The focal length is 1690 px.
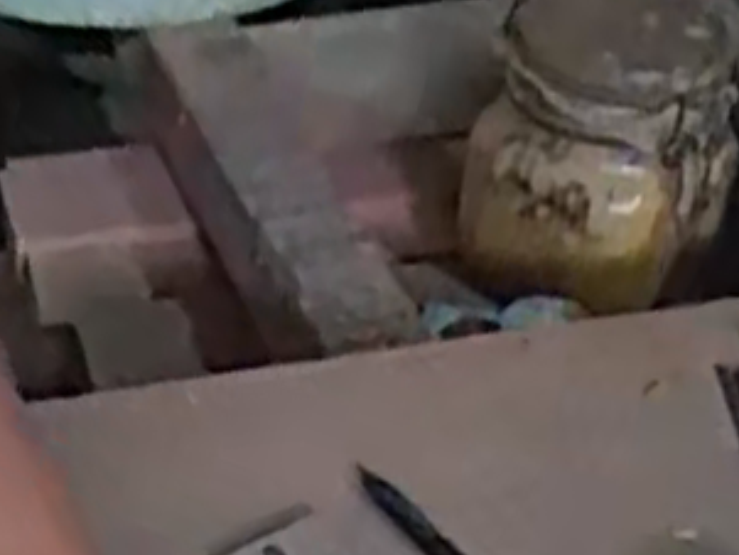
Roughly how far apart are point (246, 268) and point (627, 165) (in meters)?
0.183

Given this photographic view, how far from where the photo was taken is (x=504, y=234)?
754mm

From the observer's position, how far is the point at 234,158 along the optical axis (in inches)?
30.63

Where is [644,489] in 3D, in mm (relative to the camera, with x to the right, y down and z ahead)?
(85, 66, 524)

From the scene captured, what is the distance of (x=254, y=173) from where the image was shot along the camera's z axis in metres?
0.761

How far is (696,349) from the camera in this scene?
58.6 cm

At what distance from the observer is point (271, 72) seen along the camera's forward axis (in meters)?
0.850

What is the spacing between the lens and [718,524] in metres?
0.515

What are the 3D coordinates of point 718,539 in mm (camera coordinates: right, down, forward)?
(106, 79, 512)

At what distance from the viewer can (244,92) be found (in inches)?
32.97

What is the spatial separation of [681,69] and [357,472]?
25.2 centimetres

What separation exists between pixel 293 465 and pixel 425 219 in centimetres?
34.7

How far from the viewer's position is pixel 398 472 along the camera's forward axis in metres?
0.533

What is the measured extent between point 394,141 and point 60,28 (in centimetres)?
18.6

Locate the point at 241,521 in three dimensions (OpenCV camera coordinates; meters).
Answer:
(-0.039, 0.075, 0.520)

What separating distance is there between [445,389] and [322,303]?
14.3 centimetres

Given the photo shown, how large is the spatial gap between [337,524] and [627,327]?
0.473ft

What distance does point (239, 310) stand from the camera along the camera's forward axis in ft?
2.573
